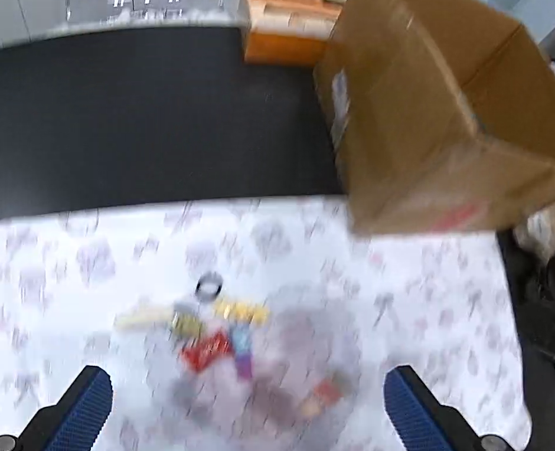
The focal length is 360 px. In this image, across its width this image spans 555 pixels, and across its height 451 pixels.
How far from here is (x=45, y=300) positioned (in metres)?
0.30

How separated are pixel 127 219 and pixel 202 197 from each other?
3.23 inches

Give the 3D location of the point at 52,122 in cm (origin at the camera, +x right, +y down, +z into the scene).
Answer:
(-26.9, -13.4, 36.9)

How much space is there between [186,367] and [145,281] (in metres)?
0.09

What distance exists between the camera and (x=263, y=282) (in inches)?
14.21

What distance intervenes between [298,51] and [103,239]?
0.35m

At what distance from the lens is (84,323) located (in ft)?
0.99

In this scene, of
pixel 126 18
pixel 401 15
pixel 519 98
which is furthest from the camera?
pixel 126 18

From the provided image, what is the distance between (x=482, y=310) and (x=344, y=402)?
234mm

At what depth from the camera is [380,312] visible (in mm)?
382

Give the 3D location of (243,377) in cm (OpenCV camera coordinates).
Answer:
(-3.1, 14.3, 32.1)

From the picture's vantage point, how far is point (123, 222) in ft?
1.14

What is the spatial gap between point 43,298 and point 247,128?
0.30 m

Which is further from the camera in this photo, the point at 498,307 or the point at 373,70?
the point at 498,307

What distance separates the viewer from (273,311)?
35.2cm

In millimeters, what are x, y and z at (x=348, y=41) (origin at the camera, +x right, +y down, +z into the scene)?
(82, -209, 367)

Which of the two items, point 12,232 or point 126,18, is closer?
point 12,232

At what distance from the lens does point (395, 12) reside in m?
0.28

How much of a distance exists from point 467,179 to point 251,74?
30.9cm

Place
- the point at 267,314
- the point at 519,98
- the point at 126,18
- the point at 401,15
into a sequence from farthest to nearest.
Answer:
the point at 126,18
the point at 519,98
the point at 267,314
the point at 401,15

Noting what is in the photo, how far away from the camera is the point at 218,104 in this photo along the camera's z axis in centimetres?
43.0

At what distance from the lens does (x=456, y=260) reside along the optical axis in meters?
0.44
